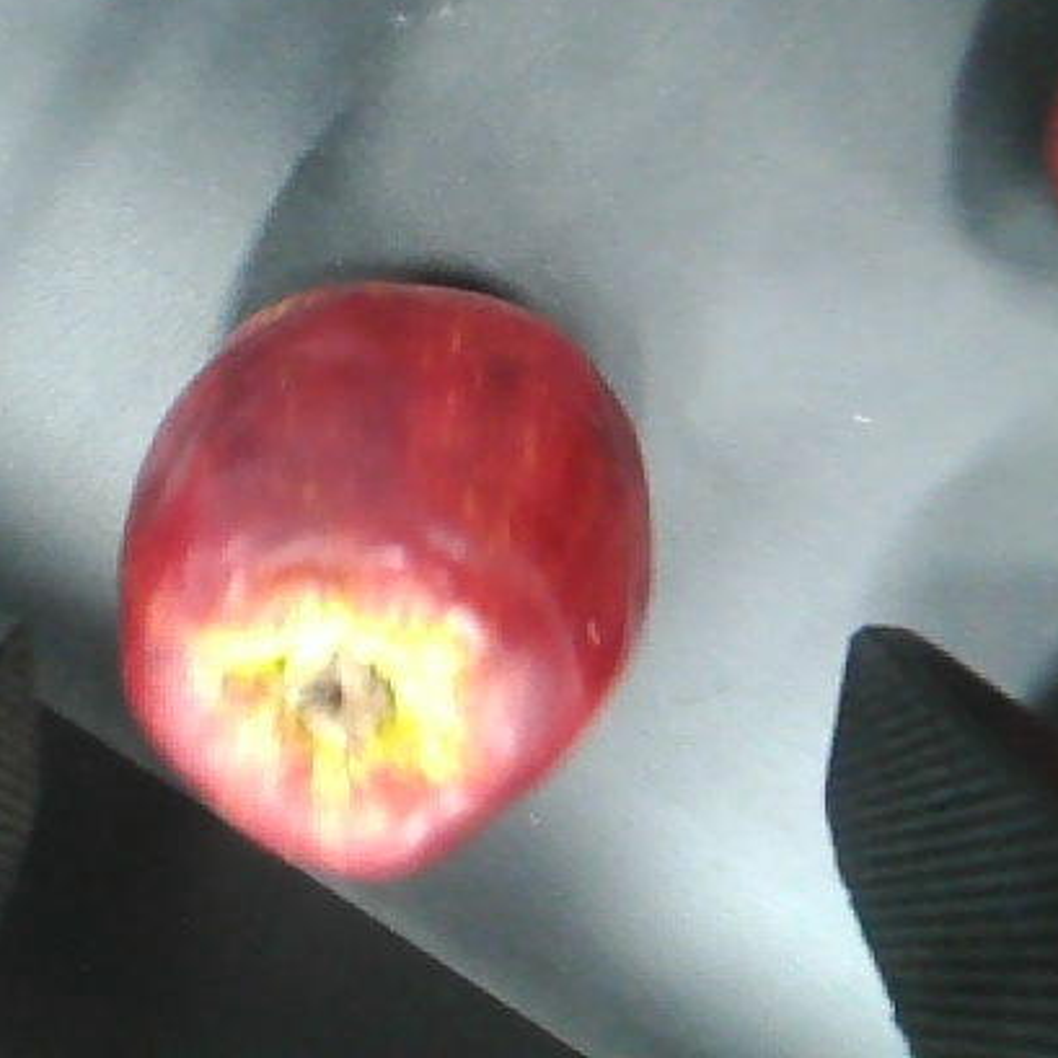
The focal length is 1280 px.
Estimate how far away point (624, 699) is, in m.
0.236
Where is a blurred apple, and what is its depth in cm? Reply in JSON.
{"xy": [389, 567], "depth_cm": 15.5}
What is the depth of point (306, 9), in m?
0.201
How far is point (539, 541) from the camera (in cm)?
16.0
